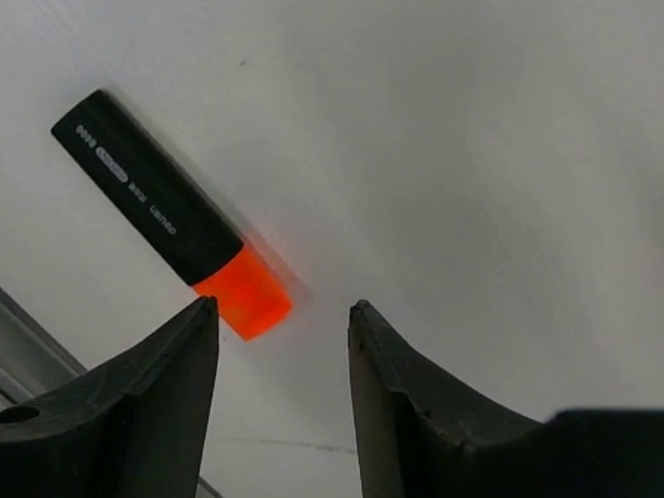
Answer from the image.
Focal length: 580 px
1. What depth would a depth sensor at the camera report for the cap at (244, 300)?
Approx. 21.5 cm.
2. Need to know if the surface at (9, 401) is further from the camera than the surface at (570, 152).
Yes.
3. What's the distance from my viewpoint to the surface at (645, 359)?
Approx. 25.0 cm.
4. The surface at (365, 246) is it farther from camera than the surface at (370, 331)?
Yes.
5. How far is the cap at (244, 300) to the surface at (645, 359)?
Approx. 17.1 cm.
